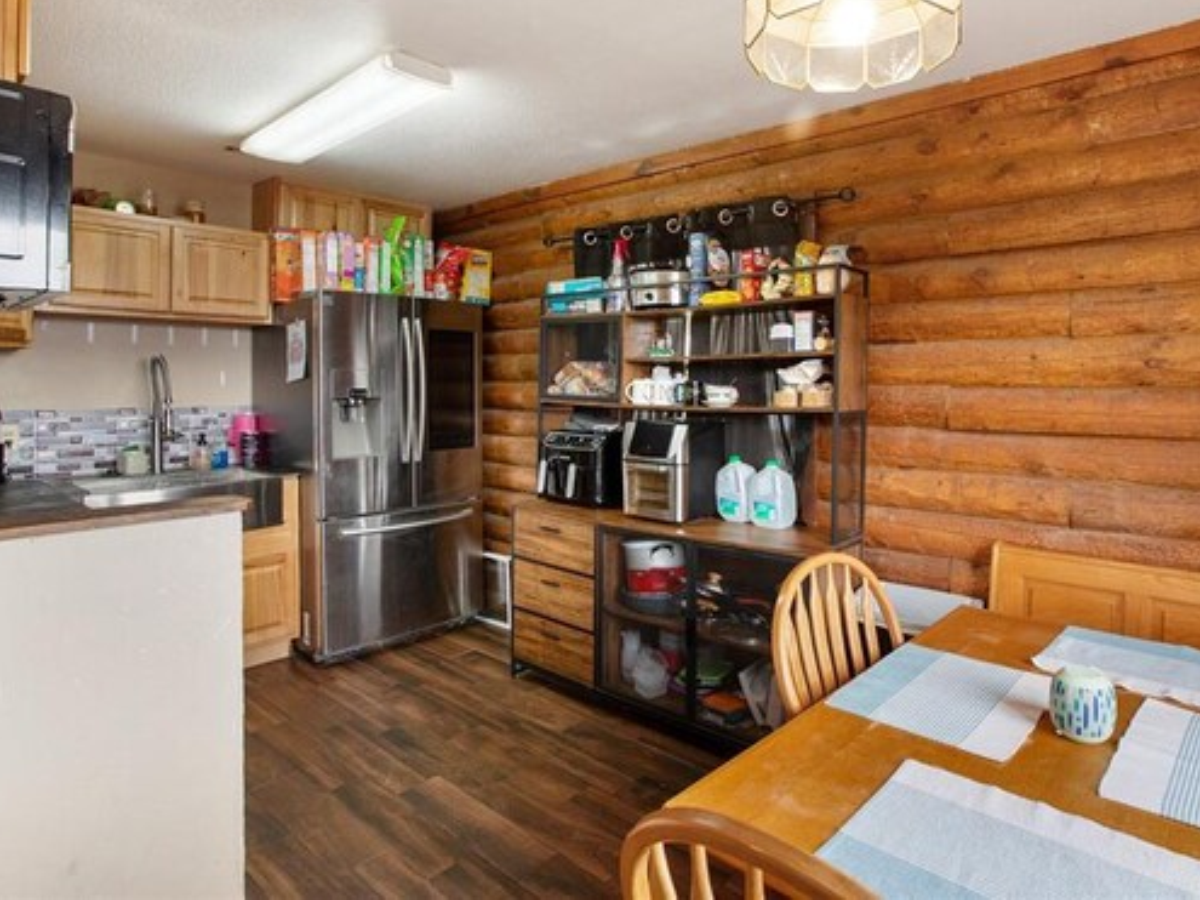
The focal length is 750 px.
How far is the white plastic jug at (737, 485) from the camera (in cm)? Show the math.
Opposite edges: (737, 454), (730, 523)
Real size ≈ 28.6 cm
Size in pixels = √((737 − 730)² + (523 − 454)²) = 69 px
Distance from the camera = focal length × real size ÷ size in pixels = 750 × 28.6 ÷ 69 = 310.9 cm
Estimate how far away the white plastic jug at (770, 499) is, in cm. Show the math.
Opposite edges: (774, 460), (774, 530)
Real size ≈ 28.0 cm
Size in pixels = 530 − 460 = 70 px
Distance from the camera = focal length × real size ÷ size in pixels = 750 × 28.0 ÷ 70 = 300.0 cm
